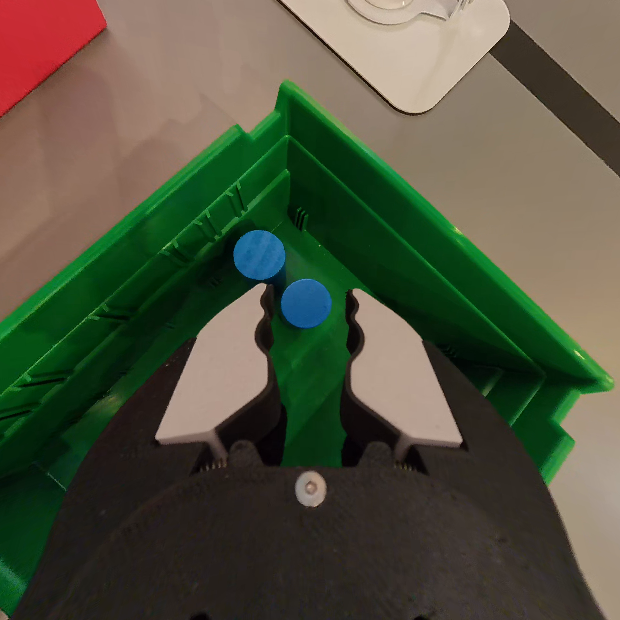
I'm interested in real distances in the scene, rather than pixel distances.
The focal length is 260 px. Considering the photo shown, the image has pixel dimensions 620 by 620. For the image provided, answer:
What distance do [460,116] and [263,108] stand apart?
0.186 metres

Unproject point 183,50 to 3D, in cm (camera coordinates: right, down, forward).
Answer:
(-11.1, -22.8, 22.9)

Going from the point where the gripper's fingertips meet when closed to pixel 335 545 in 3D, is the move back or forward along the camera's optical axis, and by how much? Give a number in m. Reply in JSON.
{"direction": "back", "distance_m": 0.101}

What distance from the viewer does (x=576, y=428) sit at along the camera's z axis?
0.740 ft

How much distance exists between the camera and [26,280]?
0.198m

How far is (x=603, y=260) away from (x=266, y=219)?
313 millimetres

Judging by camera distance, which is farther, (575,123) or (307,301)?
(575,123)

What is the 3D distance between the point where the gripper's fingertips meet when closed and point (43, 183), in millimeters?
239

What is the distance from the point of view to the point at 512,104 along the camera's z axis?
9.98 inches

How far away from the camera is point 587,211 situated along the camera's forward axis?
0.816ft

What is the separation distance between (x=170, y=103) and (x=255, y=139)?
0.522ft

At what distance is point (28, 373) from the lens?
123 millimetres

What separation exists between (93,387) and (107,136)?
0.200m

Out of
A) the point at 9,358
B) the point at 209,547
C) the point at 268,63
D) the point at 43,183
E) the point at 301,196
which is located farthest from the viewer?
the point at 268,63

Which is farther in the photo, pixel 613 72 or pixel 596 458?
pixel 613 72

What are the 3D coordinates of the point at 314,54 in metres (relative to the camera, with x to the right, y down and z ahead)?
(0.004, -0.235, 0.240)

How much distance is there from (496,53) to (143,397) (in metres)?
0.406

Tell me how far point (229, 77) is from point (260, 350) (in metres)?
0.268

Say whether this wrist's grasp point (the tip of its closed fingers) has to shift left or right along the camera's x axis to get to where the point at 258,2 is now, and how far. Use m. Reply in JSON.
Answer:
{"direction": "left", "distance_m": 0.048}

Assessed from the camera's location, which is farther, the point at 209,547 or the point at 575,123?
the point at 575,123

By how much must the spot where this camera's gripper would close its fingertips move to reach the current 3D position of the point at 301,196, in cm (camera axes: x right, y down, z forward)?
(-0.6, -7.1, 4.2)

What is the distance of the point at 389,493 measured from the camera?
49 mm

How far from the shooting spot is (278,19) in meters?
0.240

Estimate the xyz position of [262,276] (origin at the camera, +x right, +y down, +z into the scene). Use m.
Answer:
(-0.027, -0.019, 0.151)

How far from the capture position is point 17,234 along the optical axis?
0.201 metres

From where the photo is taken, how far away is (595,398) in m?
0.230

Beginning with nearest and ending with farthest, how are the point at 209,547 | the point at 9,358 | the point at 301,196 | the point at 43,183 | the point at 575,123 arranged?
1. the point at 209,547
2. the point at 9,358
3. the point at 301,196
4. the point at 43,183
5. the point at 575,123
